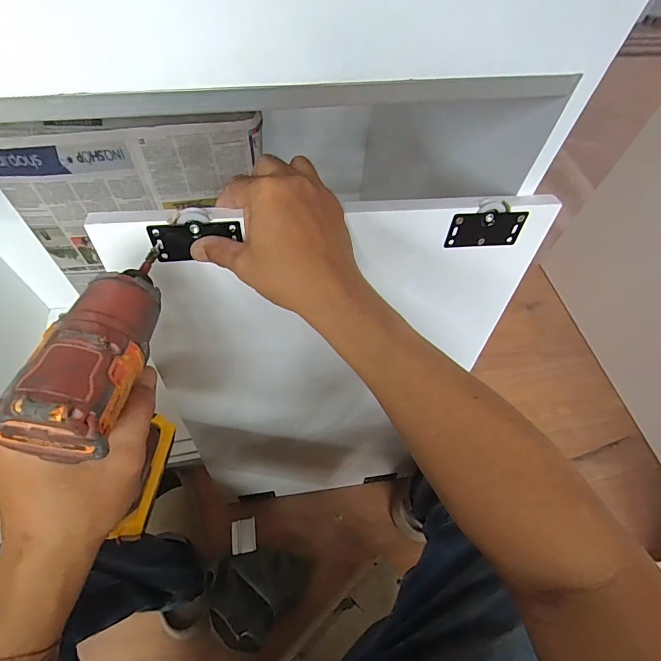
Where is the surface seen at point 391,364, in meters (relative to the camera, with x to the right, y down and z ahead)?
(0.041, 0.023, 0.257)

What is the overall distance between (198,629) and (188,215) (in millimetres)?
733

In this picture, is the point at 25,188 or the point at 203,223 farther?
the point at 25,188

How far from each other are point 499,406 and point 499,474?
0.142 feet

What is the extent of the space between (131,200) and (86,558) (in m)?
0.523

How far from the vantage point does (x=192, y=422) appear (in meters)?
0.549

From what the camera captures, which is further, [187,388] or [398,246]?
[187,388]

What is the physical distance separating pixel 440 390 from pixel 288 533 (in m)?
0.686

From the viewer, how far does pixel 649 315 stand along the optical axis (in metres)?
1.072

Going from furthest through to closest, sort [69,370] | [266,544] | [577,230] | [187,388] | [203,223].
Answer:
1. [577,230]
2. [266,544]
3. [187,388]
4. [203,223]
5. [69,370]

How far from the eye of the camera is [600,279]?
121.7cm

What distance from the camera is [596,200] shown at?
105.0cm

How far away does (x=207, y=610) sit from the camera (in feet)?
2.275

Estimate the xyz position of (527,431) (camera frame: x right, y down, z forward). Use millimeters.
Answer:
(128, 66, 249)

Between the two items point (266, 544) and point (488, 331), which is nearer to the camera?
point (488, 331)

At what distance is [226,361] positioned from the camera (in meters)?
0.452

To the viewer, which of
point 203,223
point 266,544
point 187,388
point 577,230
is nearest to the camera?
point 203,223

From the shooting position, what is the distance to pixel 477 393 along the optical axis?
0.834ft

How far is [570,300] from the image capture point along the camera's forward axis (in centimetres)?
141.9

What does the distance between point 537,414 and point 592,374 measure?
0.588 ft

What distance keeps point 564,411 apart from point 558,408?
0.047ft

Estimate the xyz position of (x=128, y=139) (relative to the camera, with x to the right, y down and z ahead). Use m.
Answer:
(-0.275, -0.260, 0.524)

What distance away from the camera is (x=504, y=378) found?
1.043 m
